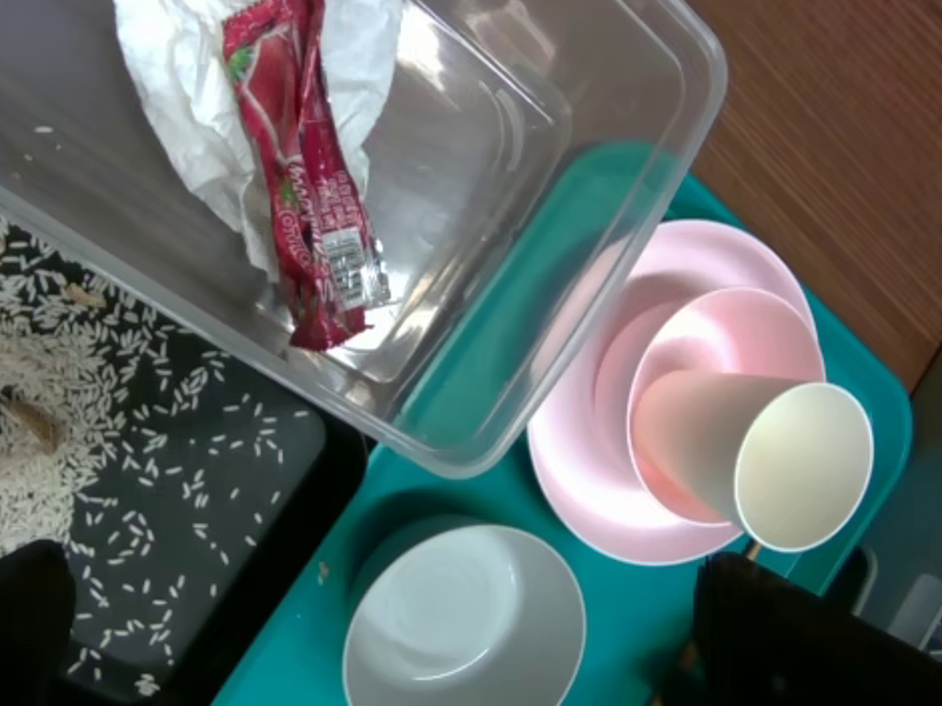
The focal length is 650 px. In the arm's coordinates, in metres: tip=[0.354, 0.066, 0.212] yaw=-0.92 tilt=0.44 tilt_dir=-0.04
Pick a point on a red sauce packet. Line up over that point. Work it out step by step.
Red sauce packet: at (329, 263)
Going straight down, the gripper lands at: (249, 367)
Gap right in the picture ≈ 0.031 m
Gap up in the picture ≈ 0.047 m
Picture right, in the arm's axes = (cos(yaw), sin(yaw)) = (cos(-0.92), sin(-0.92)) = (0.606, -0.796)
Picture up, in the arm's axes = (-sin(yaw), cos(yaw)) = (0.796, 0.606)
Move = gap right × picture right + gap up × picture up = 0.031 × (0.606, -0.796) + 0.047 × (0.796, 0.606) = (0.056, 0.004) m
New position = tip + move = (0.354, 0.066) + (0.056, 0.004) = (0.410, 0.070) m
Distance to move = √(0.056² + 0.004²) = 0.056 m
Lined up before moving (within 0.02 m)? 0.056 ≥ 0.02, so no
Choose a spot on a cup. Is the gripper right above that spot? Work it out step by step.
Cup: at (760, 442)
Going straight down, the gripper lands at: (249, 367)
Gap right in the picture ≈ 0.204 m
Gap up in the picture ≈ -0.026 m
Picture right, in the arm's axes = (cos(yaw), sin(yaw)) = (cos(-0.92), sin(-0.92)) = (0.606, -0.796)
Picture up, in the arm's axes = (-sin(yaw), cos(yaw)) = (0.796, 0.606)
Move = gap right × picture right + gap up × picture up = 0.204 × (0.606, -0.796) + (-0.026) × (0.796, 0.606) = (0.103, -0.178) m
New position = tip + move = (0.354, 0.066) + (0.103, -0.178) = (0.457, -0.112) m
Distance to move = √(0.103² + (-0.178)²) = 0.206 m
Lined up (within 0.02 m)? 0.206 ≥ 0.02, so no
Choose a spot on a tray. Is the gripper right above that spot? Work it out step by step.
Tray: at (636, 596)
Going straight down, the gripper lands at: (249, 367)
Gap right in the picture ≈ 0.220 m
Gap up in the picture ≈ -0.144 m
Picture right, in the arm's axes = (cos(yaw), sin(yaw)) = (cos(-0.92), sin(-0.92)) = (0.606, -0.796)
Picture up, in the arm's axes = (-sin(yaw), cos(yaw)) = (0.796, 0.606)
Move = gap right × picture right + gap up × picture up = 0.220 × (0.606, -0.796) + (-0.144) × (0.796, 0.606) = (0.019, -0.262) m
New position = tip + move = (0.354, 0.066) + (0.019, -0.262) = (0.373, -0.196) m
Distance to move = √(0.019² + (-0.262)²) = 0.263 m
Lined up (within 0.02 m)? 0.263 ≥ 0.02, so no
